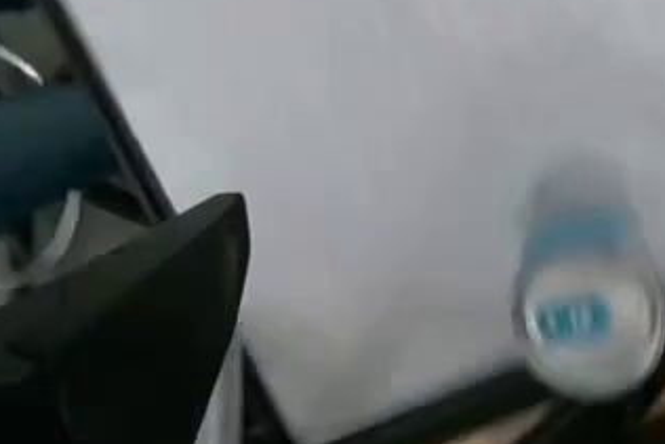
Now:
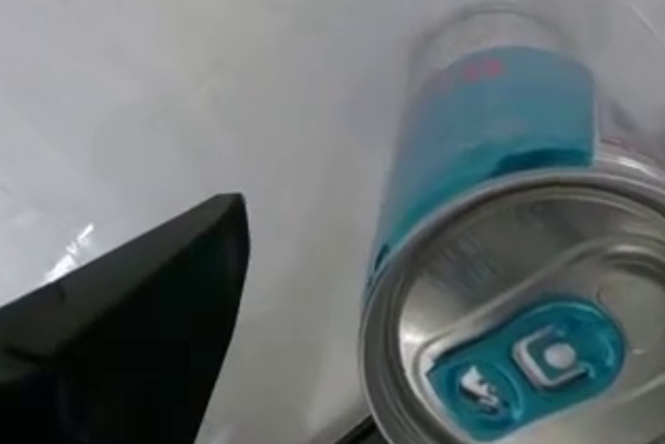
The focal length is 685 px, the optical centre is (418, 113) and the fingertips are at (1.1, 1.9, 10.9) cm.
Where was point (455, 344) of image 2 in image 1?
[549, 303]
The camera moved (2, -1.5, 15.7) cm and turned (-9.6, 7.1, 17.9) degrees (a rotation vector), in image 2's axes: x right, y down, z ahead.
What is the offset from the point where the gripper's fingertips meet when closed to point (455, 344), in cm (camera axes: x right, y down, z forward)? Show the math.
Same point in image 1: (549, 303)
Lens distortion: small
Without the rotation = (549, 303) rotated by (9.6, -7.1, -17.9) degrees = (494, 149)
Disparity in y = 149 − 344 = -195 px
Pixels from centre = 149 − 113 = 36 px
Depth = (focal length × move down − pixels from centre × move ahead) / disparity = (685 × (-1.5) − 36 × 15.7) / (-195) = (-1027.5 − 565.2) / (-195) = -1592.7 / (-195) = 8.2 cm
Right of the camera = (x − centre x) × depth / focal length = (455 − 418) × 8.2 / 685 = 0.4 cm
Down from the camera = (y − centre y) × depth / focal length = (344 − 113) × 8.2 / 685 = 2.8 cm
Offset = (right, down, depth) − fingertips = (0.4, 2.8, 8.2) − (1.1, 1.9, 10.9) = (-0.7, 0.9, -2.7) cm
Between the fingers? maybe
